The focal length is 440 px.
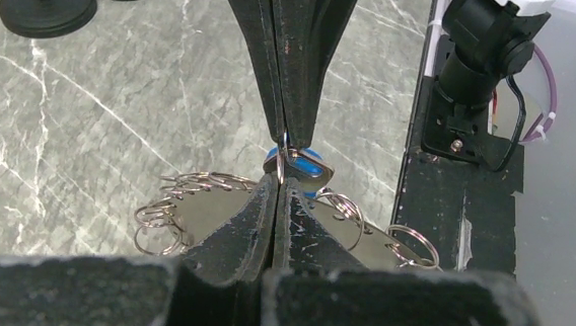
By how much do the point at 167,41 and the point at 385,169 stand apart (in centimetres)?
30.6

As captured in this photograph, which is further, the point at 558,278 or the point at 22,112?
the point at 22,112

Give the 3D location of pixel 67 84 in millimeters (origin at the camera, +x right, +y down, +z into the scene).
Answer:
(-243, -87, 483)

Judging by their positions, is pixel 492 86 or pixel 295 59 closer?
pixel 295 59

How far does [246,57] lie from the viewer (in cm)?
53.0

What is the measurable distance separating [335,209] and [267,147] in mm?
98

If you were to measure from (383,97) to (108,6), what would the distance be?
37.2 centimetres

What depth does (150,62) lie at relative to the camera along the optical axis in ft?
1.679

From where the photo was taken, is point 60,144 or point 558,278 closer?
point 558,278

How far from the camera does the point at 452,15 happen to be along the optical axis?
418 mm

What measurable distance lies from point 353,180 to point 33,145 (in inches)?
12.59

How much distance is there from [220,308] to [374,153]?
17.04 inches

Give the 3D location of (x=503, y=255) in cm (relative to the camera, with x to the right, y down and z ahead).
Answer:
(20.2, 8.6, 40.8)

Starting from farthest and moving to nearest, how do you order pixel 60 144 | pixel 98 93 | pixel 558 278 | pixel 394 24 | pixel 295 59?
1. pixel 394 24
2. pixel 98 93
3. pixel 60 144
4. pixel 558 278
5. pixel 295 59

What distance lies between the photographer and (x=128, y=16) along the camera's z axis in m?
0.553

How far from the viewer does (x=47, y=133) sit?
44.6 centimetres

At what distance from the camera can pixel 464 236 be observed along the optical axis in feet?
1.367

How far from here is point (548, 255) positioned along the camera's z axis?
41.3cm

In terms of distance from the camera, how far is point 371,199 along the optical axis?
43.5 centimetres

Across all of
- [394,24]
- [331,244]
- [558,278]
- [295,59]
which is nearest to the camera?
[331,244]

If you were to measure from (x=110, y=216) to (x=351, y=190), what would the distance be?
0.748 ft

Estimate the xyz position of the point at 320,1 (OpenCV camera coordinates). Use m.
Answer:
(0.010, -0.051, 0.134)

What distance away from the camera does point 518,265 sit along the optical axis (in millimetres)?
404
